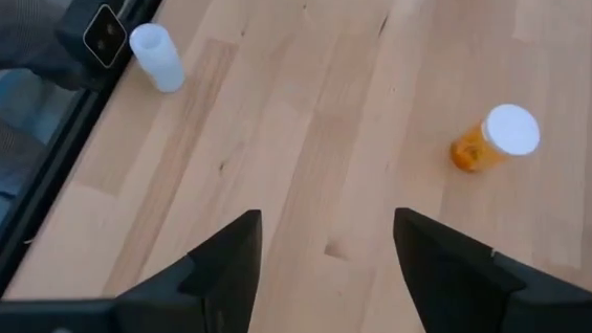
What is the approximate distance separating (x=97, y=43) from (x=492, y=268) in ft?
1.105

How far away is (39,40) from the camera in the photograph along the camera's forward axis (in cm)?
65.0

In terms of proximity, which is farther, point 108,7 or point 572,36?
point 572,36

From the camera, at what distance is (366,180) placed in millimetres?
320

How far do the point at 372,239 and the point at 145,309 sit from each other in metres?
0.284

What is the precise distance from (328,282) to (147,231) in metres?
0.163

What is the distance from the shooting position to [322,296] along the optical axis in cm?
28.8

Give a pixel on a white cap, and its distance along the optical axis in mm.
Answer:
(494, 137), 269 mm

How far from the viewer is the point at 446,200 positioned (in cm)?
32.1

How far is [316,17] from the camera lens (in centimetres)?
36.8

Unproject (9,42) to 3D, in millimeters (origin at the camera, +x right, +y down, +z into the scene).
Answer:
(-528, -229, 622)

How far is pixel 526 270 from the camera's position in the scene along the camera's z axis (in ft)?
0.219

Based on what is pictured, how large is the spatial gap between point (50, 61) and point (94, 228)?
0.577 metres

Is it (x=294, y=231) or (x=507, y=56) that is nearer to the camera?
(x=294, y=231)

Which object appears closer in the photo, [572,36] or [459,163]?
[459,163]

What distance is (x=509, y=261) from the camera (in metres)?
0.071

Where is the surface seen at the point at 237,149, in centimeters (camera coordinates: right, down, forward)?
(-5.5, -1.6, 32.0)

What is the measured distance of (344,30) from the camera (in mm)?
365
